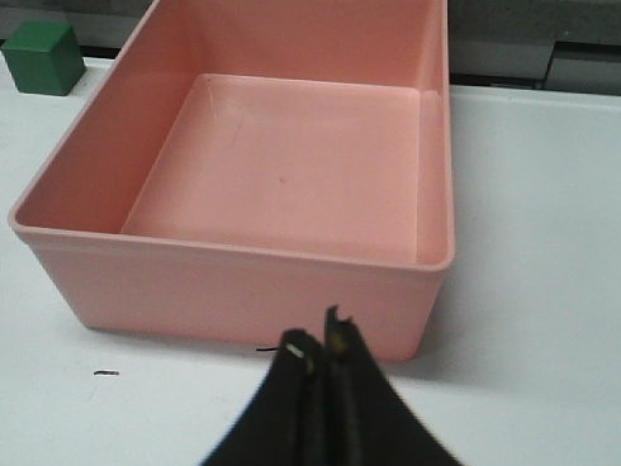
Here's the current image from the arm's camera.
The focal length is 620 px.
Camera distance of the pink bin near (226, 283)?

About 34.6 cm.

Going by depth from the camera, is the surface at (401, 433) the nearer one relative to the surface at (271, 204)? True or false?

true

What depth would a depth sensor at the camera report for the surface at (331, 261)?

Estimated at 31.7 cm.

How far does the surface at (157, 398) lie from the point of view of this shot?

About 37.6 cm from the camera.

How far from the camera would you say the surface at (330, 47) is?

I'd say 56.7 cm.

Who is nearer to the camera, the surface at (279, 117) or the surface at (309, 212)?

the surface at (309, 212)

